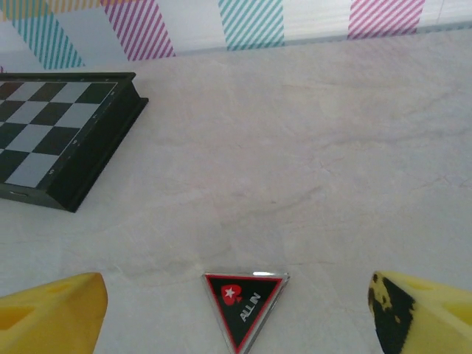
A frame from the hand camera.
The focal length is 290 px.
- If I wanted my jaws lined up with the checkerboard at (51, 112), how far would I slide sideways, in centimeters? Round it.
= 22 to the left
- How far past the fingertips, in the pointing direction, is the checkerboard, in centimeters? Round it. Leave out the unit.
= 27
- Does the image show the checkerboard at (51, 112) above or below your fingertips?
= above
